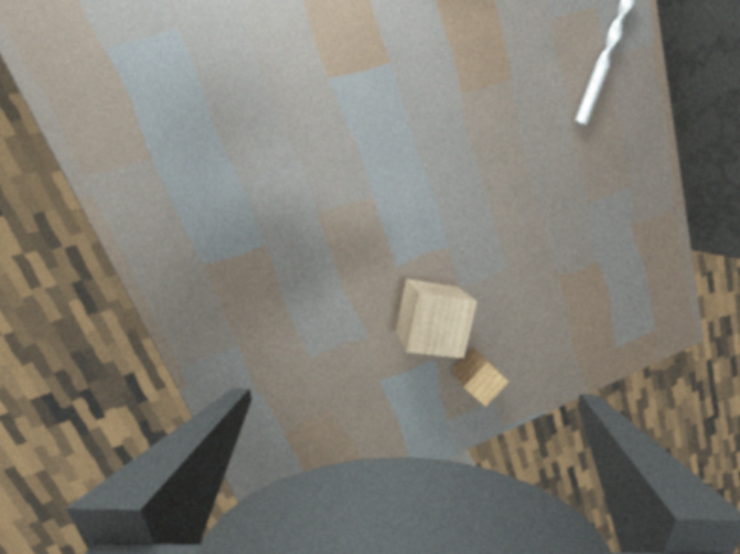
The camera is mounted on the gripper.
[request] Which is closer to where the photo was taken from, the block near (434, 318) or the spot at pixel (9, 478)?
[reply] the block near (434, 318)
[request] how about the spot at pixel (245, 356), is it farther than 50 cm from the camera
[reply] no
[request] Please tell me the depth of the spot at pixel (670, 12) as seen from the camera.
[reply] 54.6 cm
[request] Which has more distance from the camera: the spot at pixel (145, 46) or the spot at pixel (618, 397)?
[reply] the spot at pixel (618, 397)
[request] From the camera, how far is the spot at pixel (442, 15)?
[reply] 32.4 cm
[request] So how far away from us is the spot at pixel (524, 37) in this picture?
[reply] 33.3 cm
